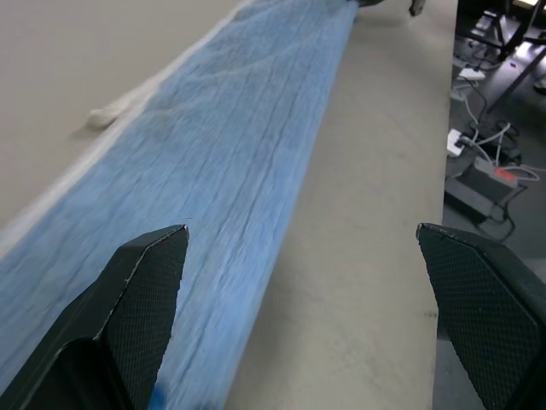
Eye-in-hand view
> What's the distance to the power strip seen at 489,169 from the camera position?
106 centimetres
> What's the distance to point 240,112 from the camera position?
20 centimetres
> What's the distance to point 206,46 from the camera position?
24 centimetres
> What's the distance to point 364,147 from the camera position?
22 centimetres
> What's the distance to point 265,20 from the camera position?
27 centimetres
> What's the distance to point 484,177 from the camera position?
105 centimetres
